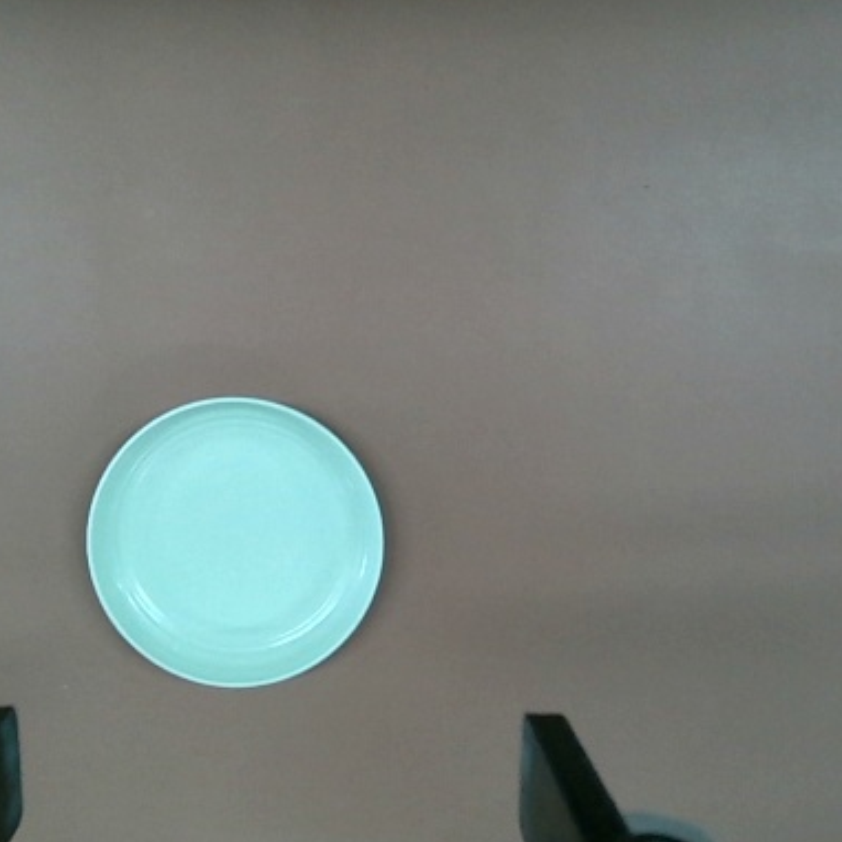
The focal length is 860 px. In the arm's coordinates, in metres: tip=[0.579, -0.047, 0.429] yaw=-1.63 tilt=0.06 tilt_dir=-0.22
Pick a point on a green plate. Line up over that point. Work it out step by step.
Green plate: at (233, 518)
Spot straight below the gripper: (308, 471)
Gap right in the picture ≈ -0.052 m
Gap up in the picture ≈ -0.032 m
Picture right, in the arm's axes = (cos(yaw), sin(yaw)) = (cos(-1.63), sin(-1.63)) = (-0.059, -0.998)
Picture up, in the arm's axes = (-sin(yaw), cos(yaw)) = (0.998, -0.059)
Move = gap right · picture right + gap up · picture up = -0.052 · (-0.059, -0.998) + (-0.032) · (0.998, -0.059) = (-0.029, 0.054) m
New position = tip + move = (0.579, -0.047) + (-0.029, 0.054) = (0.550, 0.007) m
Distance to move = √((-0.029)² + 0.054²) = 0.061 m
Lined up before moving (within 0.02 m)? 0.061 ≥ 0.02, so no
